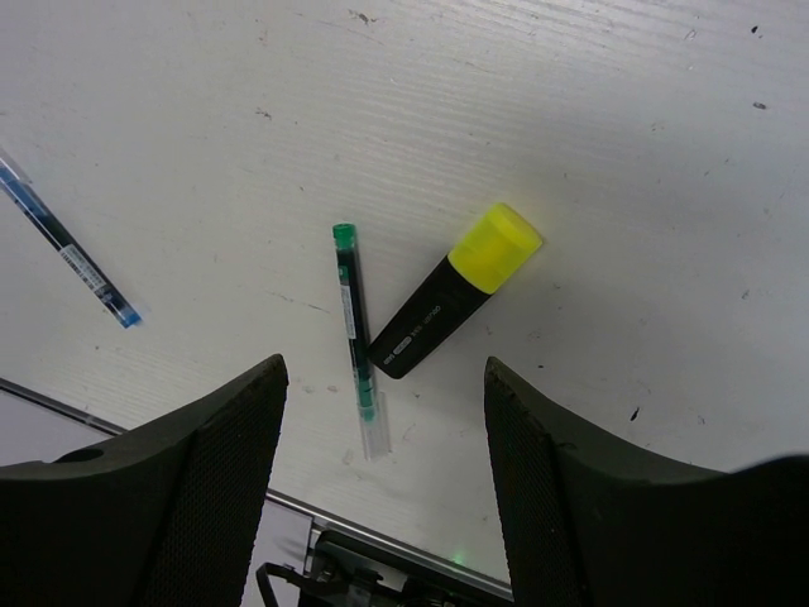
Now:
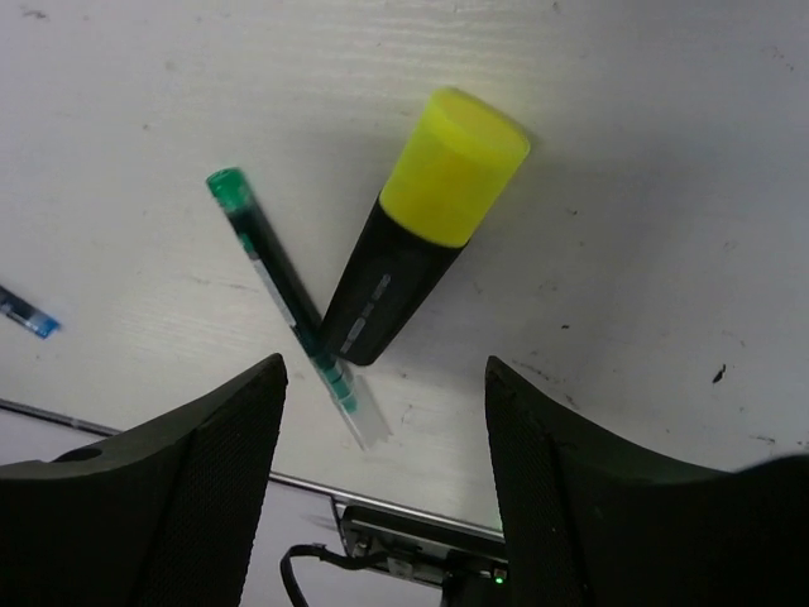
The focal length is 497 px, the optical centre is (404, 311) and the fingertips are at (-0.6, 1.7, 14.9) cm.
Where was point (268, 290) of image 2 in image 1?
[344, 308]
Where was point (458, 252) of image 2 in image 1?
[487, 297]
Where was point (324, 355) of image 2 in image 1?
[364, 368]
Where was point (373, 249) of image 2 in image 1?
[434, 287]
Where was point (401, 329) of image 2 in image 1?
[433, 349]
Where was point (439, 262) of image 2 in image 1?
[475, 301]
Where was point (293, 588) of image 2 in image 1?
[272, 602]
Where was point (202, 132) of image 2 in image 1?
[339, 199]
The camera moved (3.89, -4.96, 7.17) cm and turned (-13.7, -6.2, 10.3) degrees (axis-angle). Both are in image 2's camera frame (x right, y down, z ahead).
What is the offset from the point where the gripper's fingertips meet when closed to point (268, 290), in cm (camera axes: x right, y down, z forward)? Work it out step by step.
Same point in image 1: (344, 308)
Lens distortion: small
Corrected for the turn = (344, 308) rotated by (13.7, 6.2, -10.3) degrees = (387, 194)
Parallax in x = 387 - 268 = 119 px
Pixels from centre = 387 - 404 = -17 px
Depth = (focal length * move right - pixels from centre * move ahead) / parallax = (497 * 3.89 - (-17) * 7.17) / 119 = (1933.33 - (-121.89)) / 119 = 2055.22 / 119 = 17.3 cm
Right of the camera = (x - centre x) * depth / focal length = (268 - 404) * 17.3 / 497 = -4.7 cm
Down from the camera = (y - centre y) * depth / focal length = (290 - 311) * 17.3 / 497 = -0.7 cm
From the fingertips = (right, down, depth) - fingertips = (-4.7, -0.7, 17.3) - (-0.6, 1.7, 14.9) = (-4.1, -2.4, 2.4) cm
If I closed now, would that point be between the fingertips? no
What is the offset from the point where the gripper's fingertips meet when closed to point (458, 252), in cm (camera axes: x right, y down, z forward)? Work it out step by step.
Same point in image 1: (487, 297)
Lens distortion: small
Corrected for the turn = (487, 297) rotated by (13.7, 6.2, -10.3) degrees = (533, 153)
Parallax in y = 153 - 252 = -99 px
Pixels from centre = 153 - 311 = -158 px
Depth = (focal length * move down - pixels from centre * move ahead) / parallax = (497 * (-4.96) - (-158) * 7.17) / (-99) = (-2465.12 - (-1132.86)) / (-99) = -1332.26 / (-99) = 13.5 cm
Right of the camera = (x - centre x) * depth / focal length = (458 - 404) * 13.5 / 497 = 1.5 cm
Down from the camera = (y - centre y) * depth / focal length = (252 - 311) * 13.5 / 497 = -1.6 cm
From the fingertips = (right, down, depth) - fingertips = (1.5, -1.6, 13.5) - (-0.6, 1.7, 14.9) = (2.1, -3.3, -1.4) cm
If I closed now, would that point be between the fingertips? no
